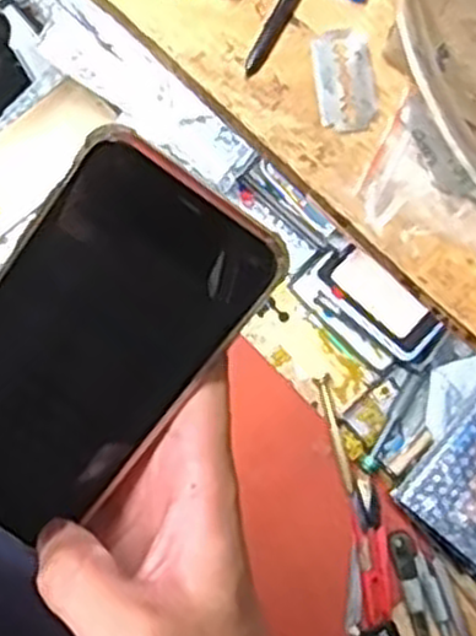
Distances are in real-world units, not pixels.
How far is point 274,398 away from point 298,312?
0.07m

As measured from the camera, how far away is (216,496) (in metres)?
0.31

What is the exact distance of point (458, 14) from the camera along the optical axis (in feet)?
0.94

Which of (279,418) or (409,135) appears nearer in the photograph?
(409,135)

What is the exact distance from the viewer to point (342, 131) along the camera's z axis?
34.5 cm

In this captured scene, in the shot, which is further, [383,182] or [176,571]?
[383,182]

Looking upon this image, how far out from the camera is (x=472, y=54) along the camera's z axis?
299 millimetres

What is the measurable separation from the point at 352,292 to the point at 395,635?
25.4cm

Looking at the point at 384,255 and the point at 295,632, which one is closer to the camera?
the point at 384,255

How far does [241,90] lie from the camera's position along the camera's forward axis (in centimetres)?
34.8

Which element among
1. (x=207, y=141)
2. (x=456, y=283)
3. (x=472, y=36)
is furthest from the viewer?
(x=207, y=141)

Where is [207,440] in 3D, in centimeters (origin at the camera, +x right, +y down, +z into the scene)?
(-1.0, 4.1, 31.1)

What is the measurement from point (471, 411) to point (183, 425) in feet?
1.37

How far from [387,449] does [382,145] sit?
0.41 meters

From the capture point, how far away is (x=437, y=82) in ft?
1.06

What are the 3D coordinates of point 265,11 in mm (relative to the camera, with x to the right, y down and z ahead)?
(11, -121, 351)

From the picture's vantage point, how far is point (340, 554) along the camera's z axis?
698 mm

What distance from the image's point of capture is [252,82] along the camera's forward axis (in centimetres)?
34.8

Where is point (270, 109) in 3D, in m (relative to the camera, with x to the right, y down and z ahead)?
(0.013, -0.081, 0.347)

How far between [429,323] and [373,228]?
0.35 m

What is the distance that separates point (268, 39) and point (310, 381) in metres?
0.41

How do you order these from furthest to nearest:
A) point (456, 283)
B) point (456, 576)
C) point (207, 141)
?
point (456, 576) → point (207, 141) → point (456, 283)
